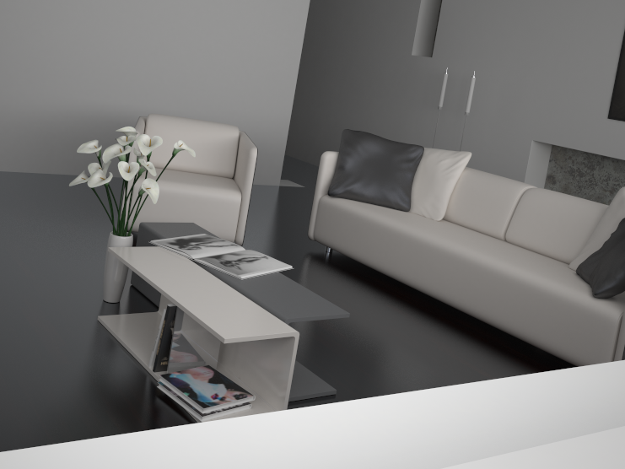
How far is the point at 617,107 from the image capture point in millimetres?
5885

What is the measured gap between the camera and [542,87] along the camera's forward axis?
644 centimetres

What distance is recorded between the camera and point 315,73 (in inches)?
359

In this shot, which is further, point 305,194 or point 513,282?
point 305,194

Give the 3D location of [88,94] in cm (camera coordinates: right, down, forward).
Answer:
(-183, -112, 590)

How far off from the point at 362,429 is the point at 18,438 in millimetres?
1798

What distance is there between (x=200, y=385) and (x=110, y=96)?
12.9 ft

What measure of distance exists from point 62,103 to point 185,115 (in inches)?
43.3

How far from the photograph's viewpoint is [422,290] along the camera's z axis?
168 inches

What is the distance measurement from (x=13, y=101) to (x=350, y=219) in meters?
2.86

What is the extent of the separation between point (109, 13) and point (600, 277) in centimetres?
421

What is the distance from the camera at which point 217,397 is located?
8.58 feet

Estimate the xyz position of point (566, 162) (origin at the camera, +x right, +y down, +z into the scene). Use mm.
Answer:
(2228, -638, 6609)

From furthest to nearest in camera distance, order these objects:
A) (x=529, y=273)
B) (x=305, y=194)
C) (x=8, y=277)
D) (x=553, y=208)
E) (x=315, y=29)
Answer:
(x=315, y=29)
(x=305, y=194)
(x=553, y=208)
(x=529, y=273)
(x=8, y=277)

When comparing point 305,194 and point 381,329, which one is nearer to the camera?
point 381,329

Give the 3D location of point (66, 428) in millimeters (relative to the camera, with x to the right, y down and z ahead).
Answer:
(-748, 581, 2349)

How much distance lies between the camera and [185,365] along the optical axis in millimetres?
2812

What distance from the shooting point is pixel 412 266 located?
14.1ft

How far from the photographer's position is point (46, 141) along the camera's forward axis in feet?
19.1

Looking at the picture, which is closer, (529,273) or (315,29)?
(529,273)

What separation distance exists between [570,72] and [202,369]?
183 inches

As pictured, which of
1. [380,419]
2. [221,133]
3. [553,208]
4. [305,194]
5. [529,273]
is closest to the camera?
[380,419]

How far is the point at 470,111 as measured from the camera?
7113mm
